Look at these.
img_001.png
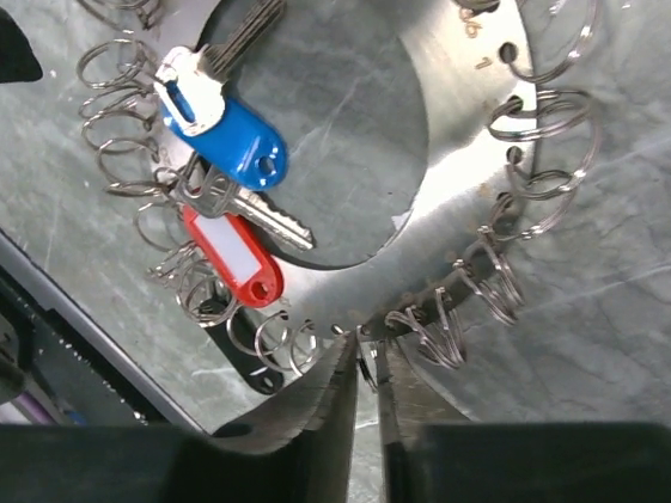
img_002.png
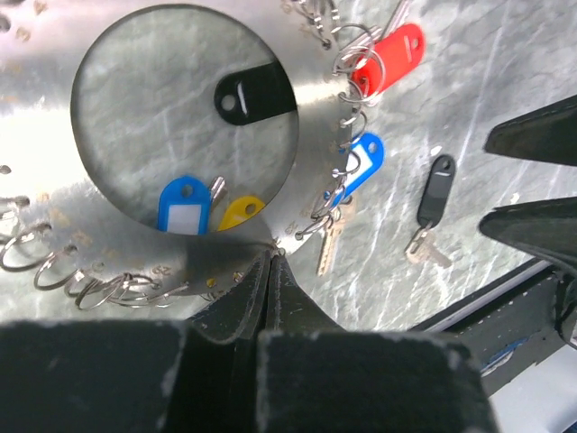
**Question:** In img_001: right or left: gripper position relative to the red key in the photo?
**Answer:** Right

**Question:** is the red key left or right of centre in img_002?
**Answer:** Right

